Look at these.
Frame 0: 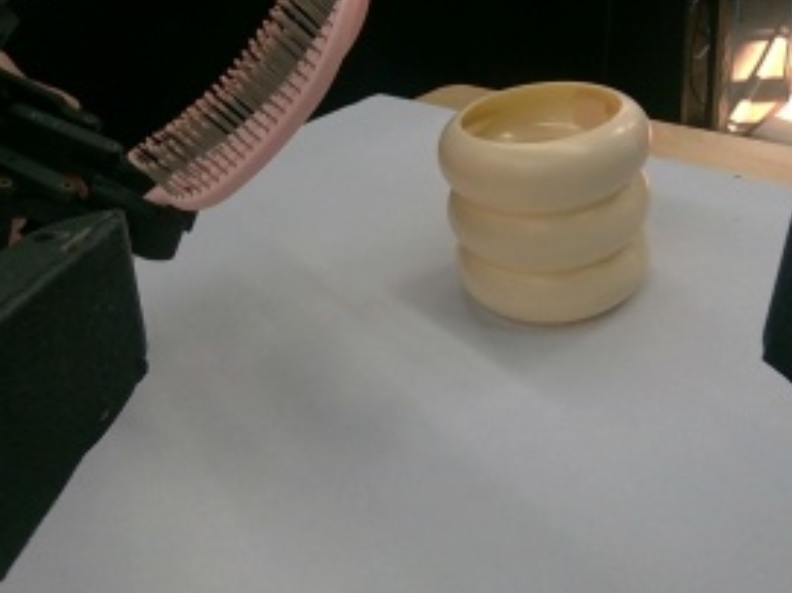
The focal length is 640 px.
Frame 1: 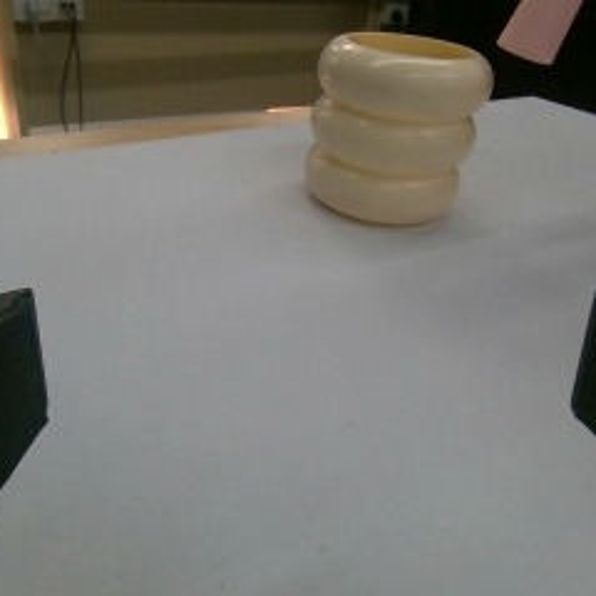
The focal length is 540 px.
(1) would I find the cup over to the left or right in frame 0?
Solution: right
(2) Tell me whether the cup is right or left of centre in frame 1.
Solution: right
